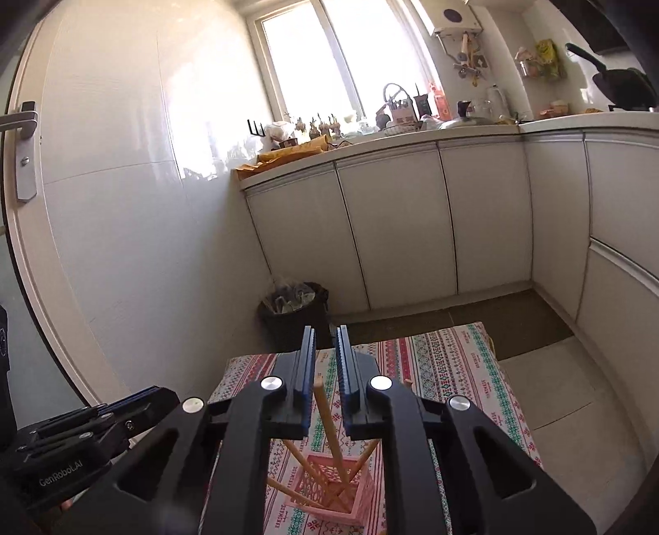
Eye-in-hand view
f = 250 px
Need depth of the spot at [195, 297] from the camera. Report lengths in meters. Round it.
0.66

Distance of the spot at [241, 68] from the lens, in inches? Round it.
42

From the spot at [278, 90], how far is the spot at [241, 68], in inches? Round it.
14

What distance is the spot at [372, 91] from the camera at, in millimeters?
1281

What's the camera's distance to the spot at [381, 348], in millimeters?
514

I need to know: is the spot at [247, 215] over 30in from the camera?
yes

